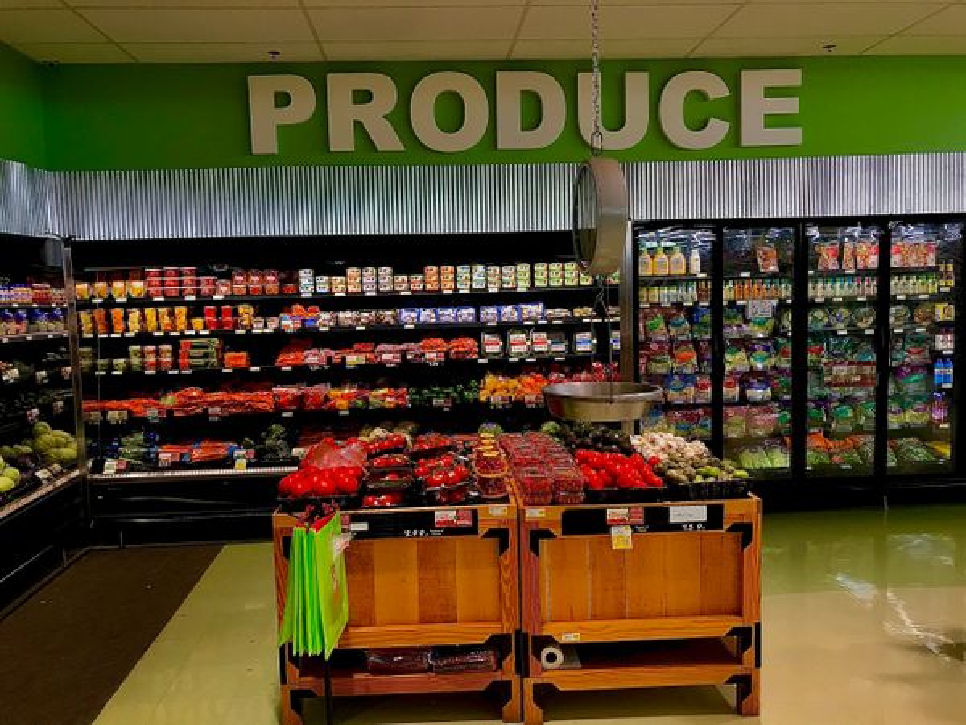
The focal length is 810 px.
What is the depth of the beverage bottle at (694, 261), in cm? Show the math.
Edges: (694, 247), (694, 275)
Physical span ≈ 22.3 cm
Span in pixels = 275 - 247 = 28 px
Distance from the camera = focal length × physical span / span in pixels = 810 × 22.3 / 28 = 645.1 cm
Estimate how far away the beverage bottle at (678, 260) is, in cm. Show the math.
Edges: (677, 246), (677, 275)
Physical span ≈ 23.4 cm
Span in pixels = 275 - 246 = 29 px
Distance from the camera = focal length × physical span / span in pixels = 810 × 23.4 / 29 = 653.6 cm
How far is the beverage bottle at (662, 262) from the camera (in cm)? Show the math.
Edges: (661, 246), (660, 275)
Physical span ≈ 23.3 cm
Span in pixels = √((661 - 660)² + (275 - 246)²) = 29 px
Distance from the camera = focal length × physical span / span in pixels = 810 × 23.3 / 29 = 650.8 cm
